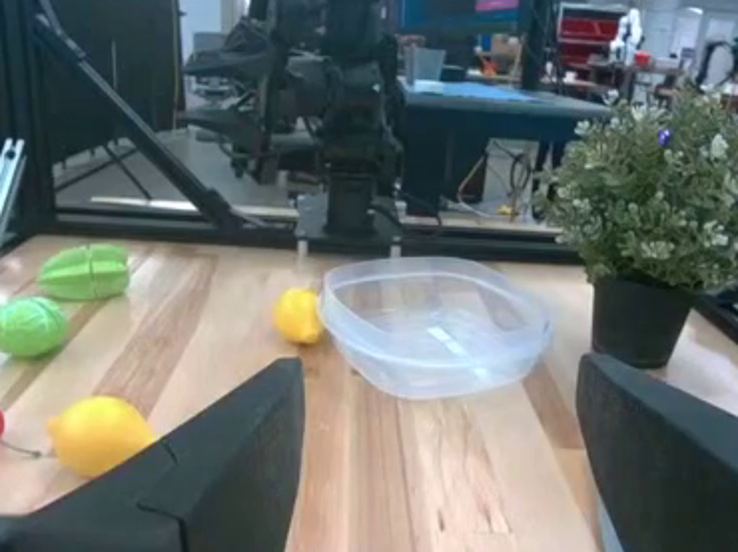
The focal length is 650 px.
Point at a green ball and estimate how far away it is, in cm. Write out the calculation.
Position in the image: (26, 321)
Edge pixels: (27, 297), (27, 355)
Span in the image = 355 - 297 = 58 px
Physical span ≈ 4.1 cm
Distance from the camera = focal length × physical span / span in the image = 650 × 4.1 / 58 = 45.9 cm
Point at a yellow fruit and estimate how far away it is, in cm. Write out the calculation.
Position in the image: (102, 433)
Edge pixels: (61, 458), (134, 409)
Span in the image = √((134 - 61)² + (458 - 409)²) = 88 px
Physical span ≈ 4.5 cm
Distance from the camera = focal length × physical span / span in the image = 650 × 4.5 / 88 = 33.2 cm
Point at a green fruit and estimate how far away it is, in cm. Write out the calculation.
Position in the image: (84, 274)
Edge pixels: (80, 247), (86, 299)
Span in the image = √((86 - 80)² + (299 - 247)²) = 52 px
Physical span ≈ 4.8 cm
Distance from the camera = focal length × physical span / span in the image = 650 × 4.8 / 52 = 60.0 cm
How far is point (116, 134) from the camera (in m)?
0.728
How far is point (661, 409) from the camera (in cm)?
8.1
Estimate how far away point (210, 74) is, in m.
0.561
